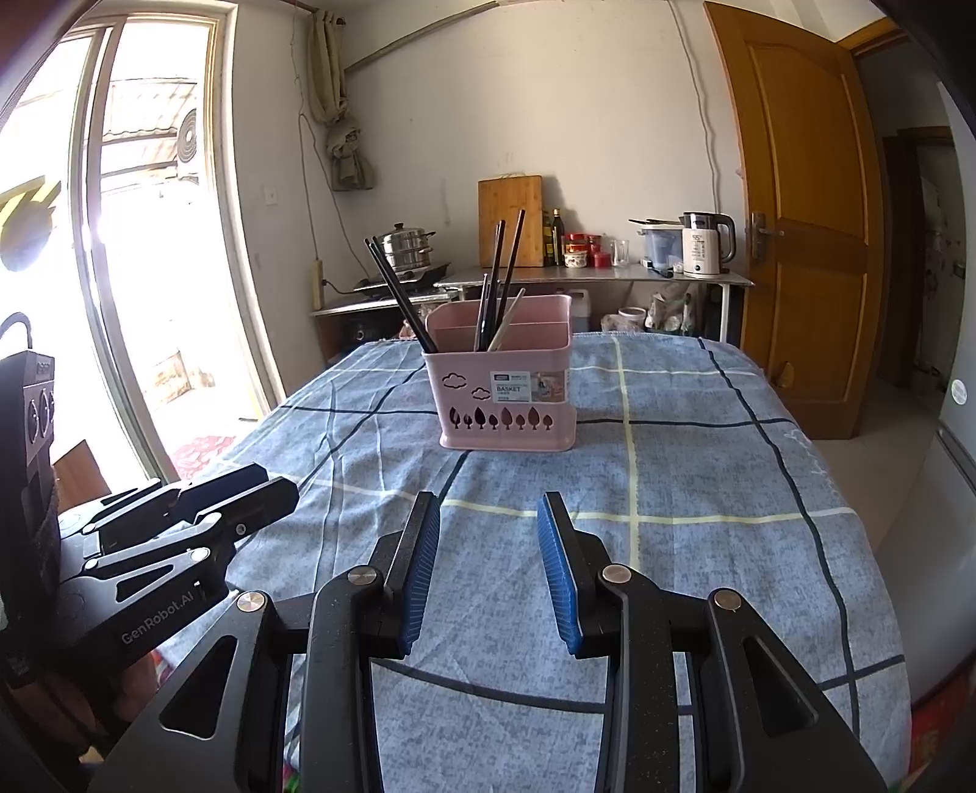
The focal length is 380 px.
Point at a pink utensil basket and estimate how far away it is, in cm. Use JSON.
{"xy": [503, 400], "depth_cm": 37.4}
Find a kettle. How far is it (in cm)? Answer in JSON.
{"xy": [699, 238], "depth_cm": 104.4}
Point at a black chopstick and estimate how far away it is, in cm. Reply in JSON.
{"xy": [388, 274], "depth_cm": 33.2}
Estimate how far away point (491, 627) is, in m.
0.214
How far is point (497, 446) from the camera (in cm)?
40.1
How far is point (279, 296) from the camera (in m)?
1.399
